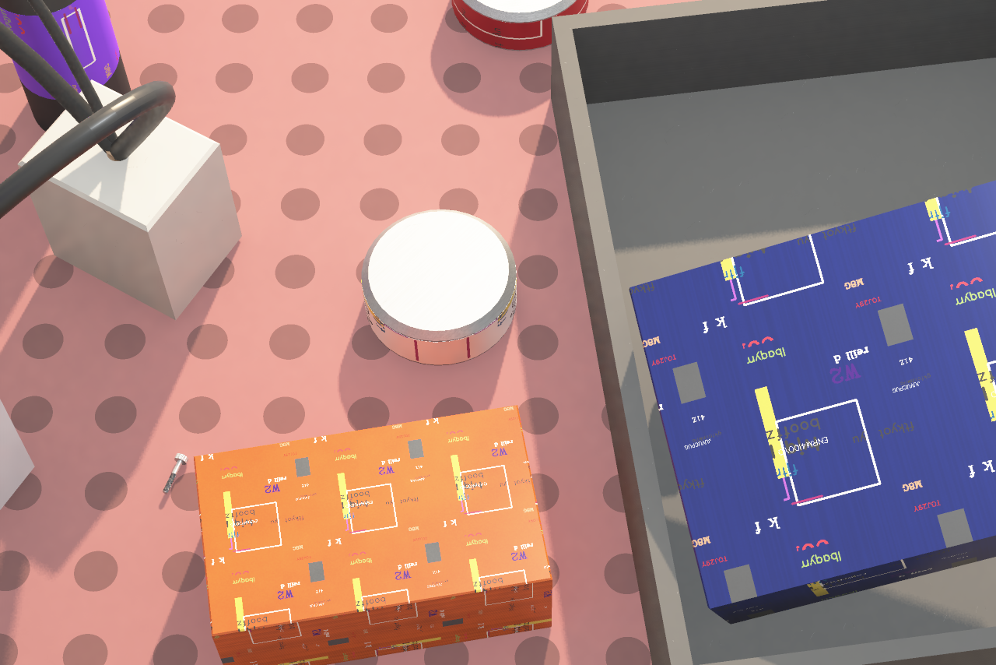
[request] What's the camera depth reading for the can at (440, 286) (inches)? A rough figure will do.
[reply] 41
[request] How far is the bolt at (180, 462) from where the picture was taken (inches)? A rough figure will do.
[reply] 40
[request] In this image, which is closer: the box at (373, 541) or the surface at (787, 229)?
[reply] box at (373, 541)
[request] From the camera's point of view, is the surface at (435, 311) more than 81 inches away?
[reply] no
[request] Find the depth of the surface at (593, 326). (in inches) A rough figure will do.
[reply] 42
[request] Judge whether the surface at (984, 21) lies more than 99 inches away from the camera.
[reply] no
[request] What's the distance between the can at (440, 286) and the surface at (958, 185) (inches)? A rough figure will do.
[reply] 12
